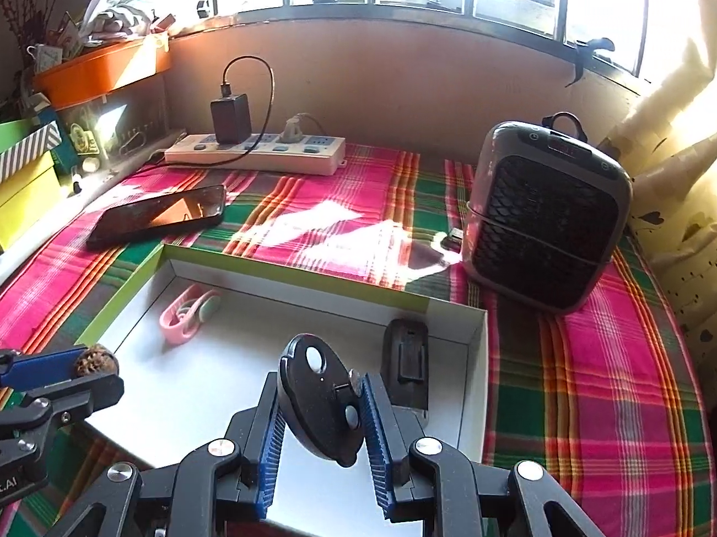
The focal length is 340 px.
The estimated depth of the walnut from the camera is 142 mm.
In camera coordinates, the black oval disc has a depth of 101 mm.
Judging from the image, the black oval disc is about 41 mm long.
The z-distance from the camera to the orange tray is 343 mm.
